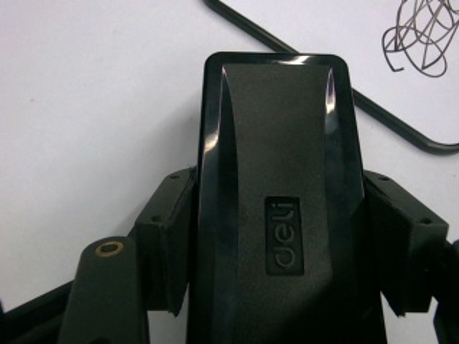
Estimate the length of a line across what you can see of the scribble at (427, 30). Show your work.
Physical span: about 3.2 cm
Edge pixels: (396, 16), (450, 42)
Span in pixels = sqrt((450 - 396)^2 + (42 - 16)^2) = 60 px
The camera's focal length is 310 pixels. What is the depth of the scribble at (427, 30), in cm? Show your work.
Depth = focal length * physical span / span in pixels = 310 * 3.2 / 60 = 16.5 cm
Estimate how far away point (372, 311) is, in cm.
7.1
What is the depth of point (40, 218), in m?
0.122
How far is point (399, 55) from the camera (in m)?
0.159
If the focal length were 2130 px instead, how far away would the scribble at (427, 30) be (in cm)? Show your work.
Depth = focal length * physical span / span in pixels = 2130 * 3.2 / 60 = 113.6 cm
